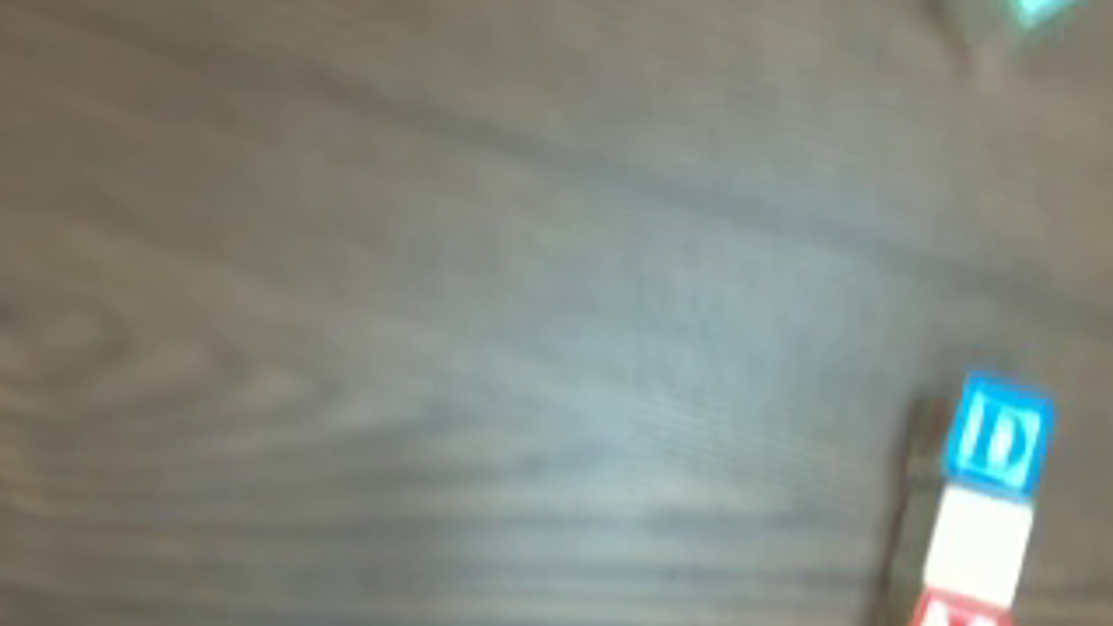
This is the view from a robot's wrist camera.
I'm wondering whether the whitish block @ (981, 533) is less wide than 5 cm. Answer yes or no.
yes

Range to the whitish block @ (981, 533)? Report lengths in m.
roughly 0.341 m

